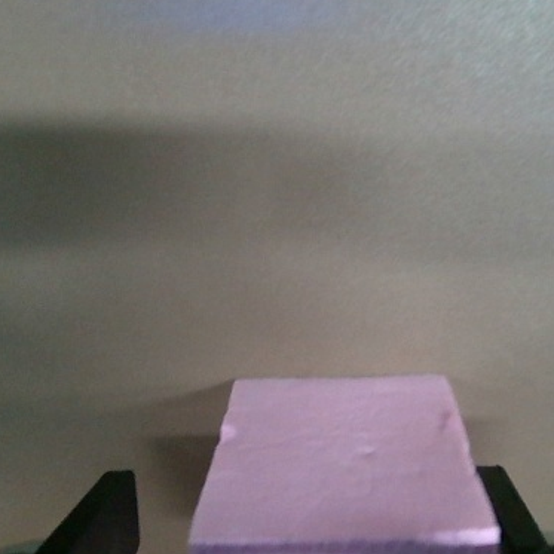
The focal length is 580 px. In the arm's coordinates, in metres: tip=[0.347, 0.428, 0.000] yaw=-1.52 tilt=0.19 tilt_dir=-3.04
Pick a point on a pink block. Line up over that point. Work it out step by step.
Pink block: at (342, 467)
Where the gripper would land: (308, 466)
Offset right in the image ≈ 0.010 m
Offset up in the image ≈ 0.027 m
Image right, in the arm's axes = (cos(yaw), sin(yaw)) = (cos(-1.52), sin(-1.52)) = (0.051, -0.999)
Image up, in the arm's axes = (-sin(yaw), cos(yaw)) = (0.999, 0.051)
Move = offset right * image right + offset up * image up = 0.010 * (0.051, -0.999) + 0.027 * (0.999, 0.051) = (0.027, -0.009) m
Goal = tip + move = (0.347, 0.428) + (0.027, -0.009) = (0.374, 0.419) m
Length of the move = sqrt(0.027^2 + (-0.009)^2) = 0.028 m
Lined up before the move (within 0.02 m)? 0.028 >= 0.02, so no
